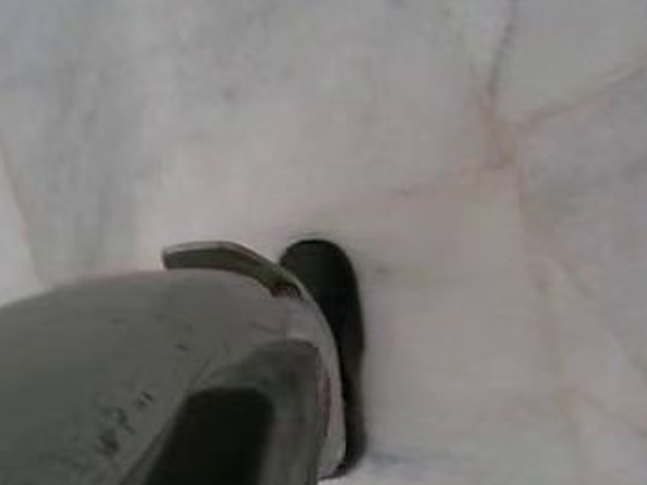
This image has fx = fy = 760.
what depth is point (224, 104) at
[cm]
63.0
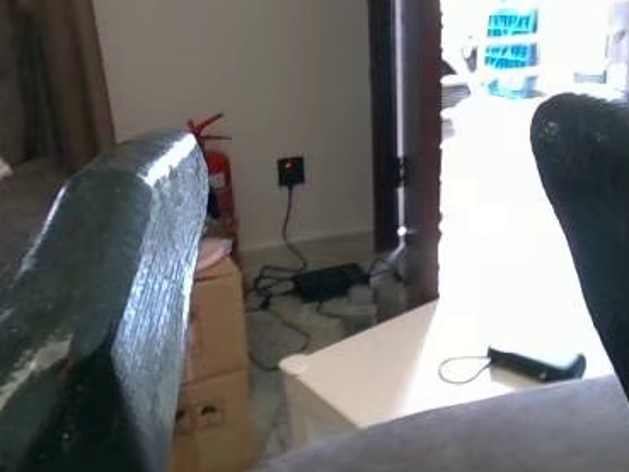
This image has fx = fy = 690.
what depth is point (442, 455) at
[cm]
48.7
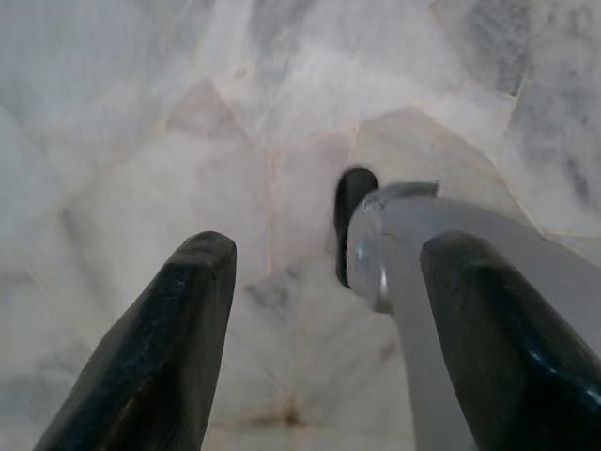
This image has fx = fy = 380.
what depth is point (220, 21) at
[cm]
58.3
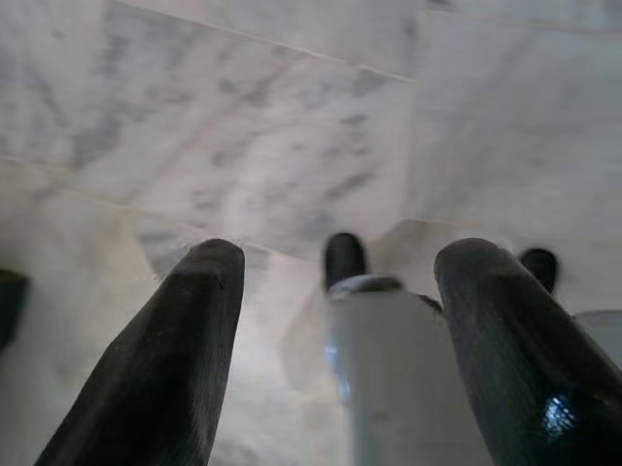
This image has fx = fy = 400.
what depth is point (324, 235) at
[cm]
62.8
